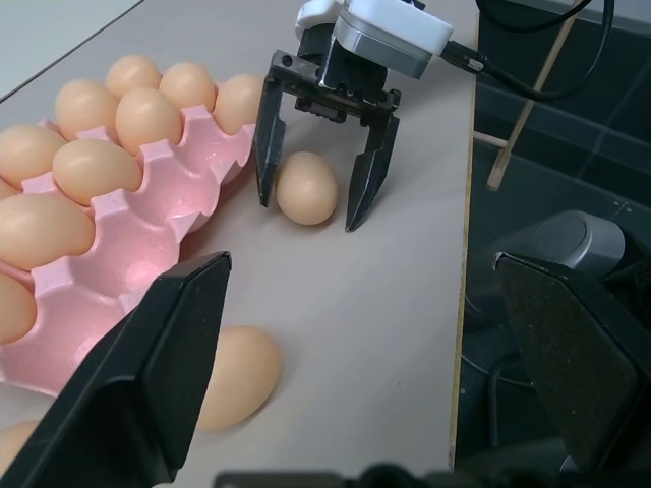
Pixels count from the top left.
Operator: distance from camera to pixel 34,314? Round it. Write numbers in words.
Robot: Seven inches
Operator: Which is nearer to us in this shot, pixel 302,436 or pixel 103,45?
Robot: Pixel 302,436
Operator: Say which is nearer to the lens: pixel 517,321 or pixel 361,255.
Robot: Pixel 517,321
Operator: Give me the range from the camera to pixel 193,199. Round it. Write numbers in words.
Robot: Nine inches
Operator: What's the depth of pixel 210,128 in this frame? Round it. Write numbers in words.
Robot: Ten inches
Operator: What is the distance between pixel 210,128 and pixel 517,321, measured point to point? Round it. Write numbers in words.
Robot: Nine inches
